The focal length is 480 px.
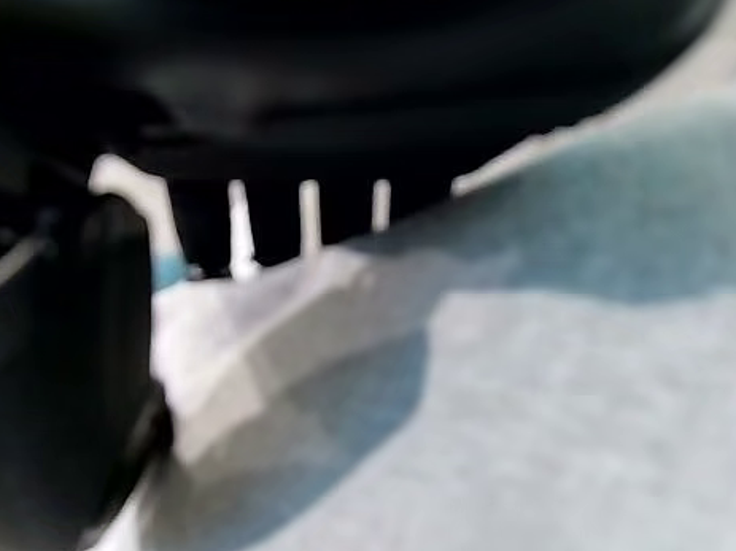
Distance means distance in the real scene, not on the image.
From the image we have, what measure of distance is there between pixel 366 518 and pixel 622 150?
3.23 inches

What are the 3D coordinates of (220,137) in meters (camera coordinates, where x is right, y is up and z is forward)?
(-0.021, 0.019, 0.066)

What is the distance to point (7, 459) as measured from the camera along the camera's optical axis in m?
0.064

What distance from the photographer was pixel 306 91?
0.192 feet

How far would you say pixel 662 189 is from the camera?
8.6 cm

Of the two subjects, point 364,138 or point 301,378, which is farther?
point 301,378

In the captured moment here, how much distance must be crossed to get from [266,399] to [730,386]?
0.282ft

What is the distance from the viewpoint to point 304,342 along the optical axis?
0.114 meters

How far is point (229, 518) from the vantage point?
0.098 m

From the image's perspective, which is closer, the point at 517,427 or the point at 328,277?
the point at 517,427

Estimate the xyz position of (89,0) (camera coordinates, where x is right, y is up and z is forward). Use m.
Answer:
(-0.026, 0.026, 0.044)

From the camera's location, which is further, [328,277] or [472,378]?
[328,277]

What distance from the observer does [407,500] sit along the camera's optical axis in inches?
3.12

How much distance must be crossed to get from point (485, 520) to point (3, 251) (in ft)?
0.247

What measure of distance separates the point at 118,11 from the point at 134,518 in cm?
11.9

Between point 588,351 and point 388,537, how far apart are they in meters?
0.044

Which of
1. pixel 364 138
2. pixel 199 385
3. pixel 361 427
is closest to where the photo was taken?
pixel 364 138

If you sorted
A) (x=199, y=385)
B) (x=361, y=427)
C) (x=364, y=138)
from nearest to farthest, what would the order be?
(x=364, y=138), (x=361, y=427), (x=199, y=385)

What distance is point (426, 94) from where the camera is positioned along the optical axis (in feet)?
0.203

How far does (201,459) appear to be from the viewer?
0.113 metres

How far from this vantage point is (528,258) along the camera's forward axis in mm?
92

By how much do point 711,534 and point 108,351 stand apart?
0.270 ft

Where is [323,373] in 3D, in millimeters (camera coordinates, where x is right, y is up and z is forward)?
(-10, -22, 106)
